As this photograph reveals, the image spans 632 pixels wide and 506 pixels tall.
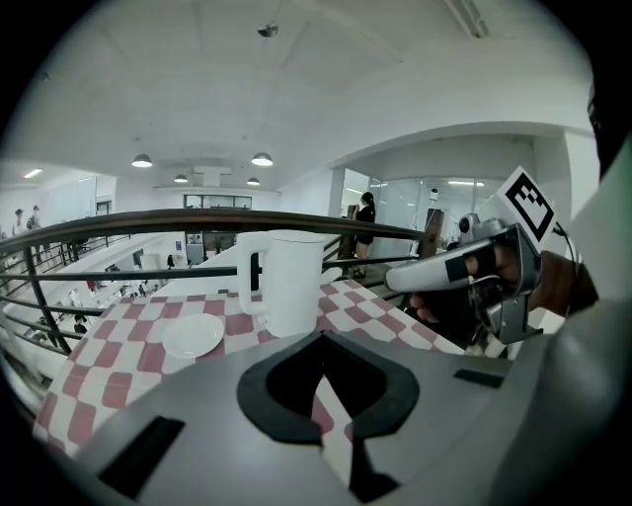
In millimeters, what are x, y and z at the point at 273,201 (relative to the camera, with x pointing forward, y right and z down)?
(5559, -1773, -2144)

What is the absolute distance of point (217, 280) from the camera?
1741 millimetres

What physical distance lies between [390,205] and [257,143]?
13.755 feet

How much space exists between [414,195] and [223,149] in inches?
222.39

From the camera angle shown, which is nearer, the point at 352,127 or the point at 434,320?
the point at 434,320

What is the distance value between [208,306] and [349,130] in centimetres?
303.0

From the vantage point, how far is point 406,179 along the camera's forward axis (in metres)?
3.363

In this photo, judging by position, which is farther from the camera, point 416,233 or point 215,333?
point 416,233

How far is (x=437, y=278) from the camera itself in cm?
10.7

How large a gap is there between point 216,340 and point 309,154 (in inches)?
161.11

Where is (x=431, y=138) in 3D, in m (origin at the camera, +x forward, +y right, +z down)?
(1.211, 1.319, -1.359)

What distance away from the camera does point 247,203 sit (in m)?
5.693

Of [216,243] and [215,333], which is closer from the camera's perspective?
[215,333]

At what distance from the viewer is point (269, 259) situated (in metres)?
0.283

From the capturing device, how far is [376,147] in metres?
1.874

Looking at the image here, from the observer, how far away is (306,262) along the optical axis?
0.289 m

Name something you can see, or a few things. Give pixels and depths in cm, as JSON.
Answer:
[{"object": "kettle", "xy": [291, 283], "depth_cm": 29.0}]

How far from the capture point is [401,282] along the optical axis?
0.431 ft
